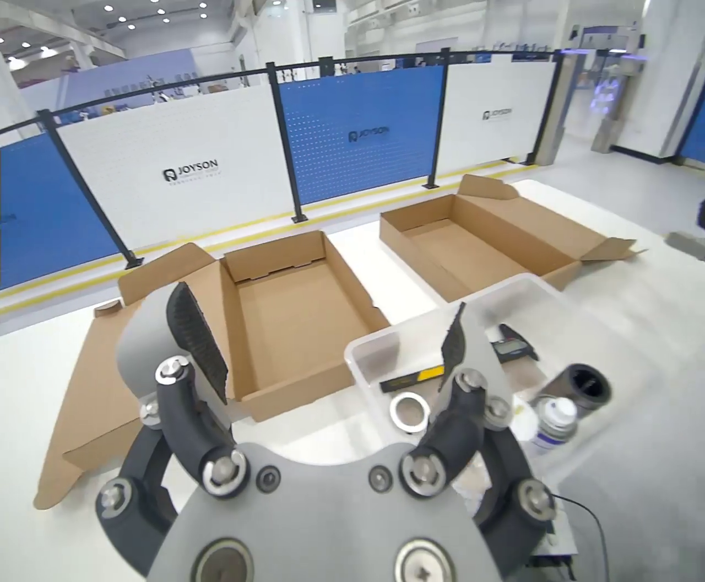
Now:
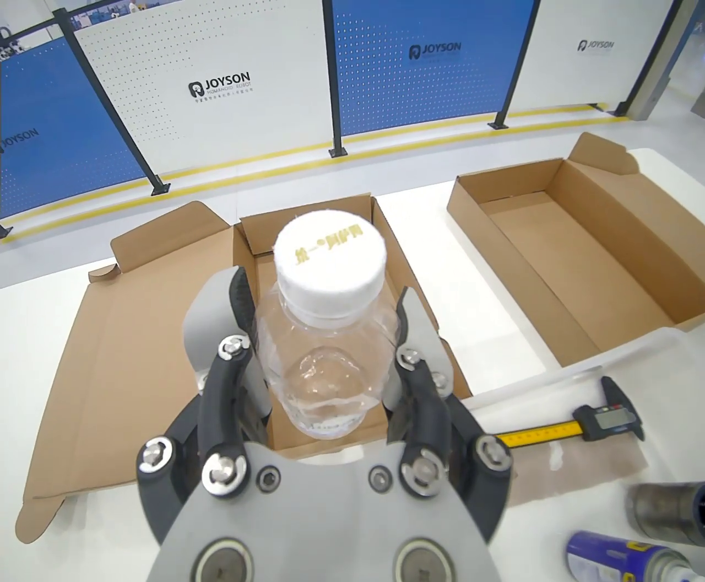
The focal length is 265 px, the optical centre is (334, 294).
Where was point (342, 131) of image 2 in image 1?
[301, 201]
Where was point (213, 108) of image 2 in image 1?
[185, 189]
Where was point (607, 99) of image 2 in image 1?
[517, 153]
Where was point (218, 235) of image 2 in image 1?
[206, 268]
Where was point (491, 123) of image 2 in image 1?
[425, 185]
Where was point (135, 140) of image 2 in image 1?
[111, 221]
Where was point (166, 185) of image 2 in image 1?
[140, 259]
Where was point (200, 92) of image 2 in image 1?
[174, 177]
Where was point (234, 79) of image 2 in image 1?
[204, 165]
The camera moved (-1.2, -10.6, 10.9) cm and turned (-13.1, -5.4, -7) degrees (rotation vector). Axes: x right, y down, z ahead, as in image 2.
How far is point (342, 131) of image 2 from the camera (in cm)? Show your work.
Same point in image 1: (301, 201)
Lens distortion: small
Without the rotation = (301, 201) rotated by (13.1, 5.4, 7) degrees = (341, 124)
Disparity in y = 124 − 131 = -7 px, too small to triangulate
Depth by eye ≈ 209.6 cm
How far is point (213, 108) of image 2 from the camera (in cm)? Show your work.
Same point in image 1: (185, 189)
Lens distortion: too large to triangulate
Depth by eye ≈ 176.5 cm
